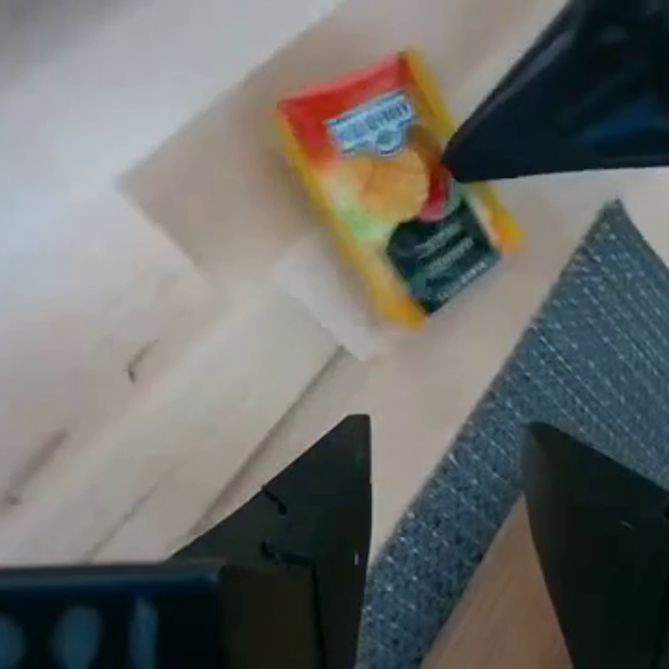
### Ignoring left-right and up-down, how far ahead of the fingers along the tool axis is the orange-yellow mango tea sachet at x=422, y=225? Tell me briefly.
9.4 cm more.

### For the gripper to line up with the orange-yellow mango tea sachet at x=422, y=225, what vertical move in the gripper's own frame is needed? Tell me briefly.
Jog 2.4 cm up.

